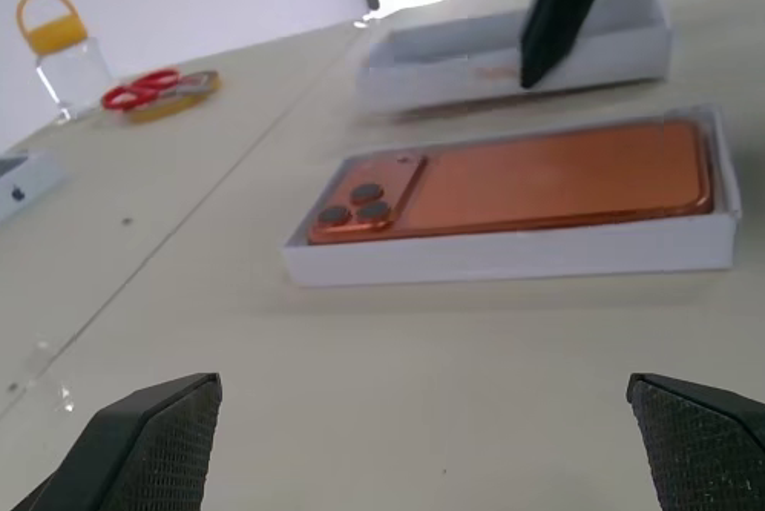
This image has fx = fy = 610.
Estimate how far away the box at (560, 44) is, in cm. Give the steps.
Actual size ≈ 18.5 cm
Edge pixels: (359, 70), (670, 31)
Apparent size = √((670 - 359)² + (70 - 31)²) = 313 px
Depth = focal length · actual size / apparent size = 610 · 18.5 / 313 = 36.1 cm
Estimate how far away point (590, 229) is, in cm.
21.1
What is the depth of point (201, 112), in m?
0.56
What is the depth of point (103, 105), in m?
0.63
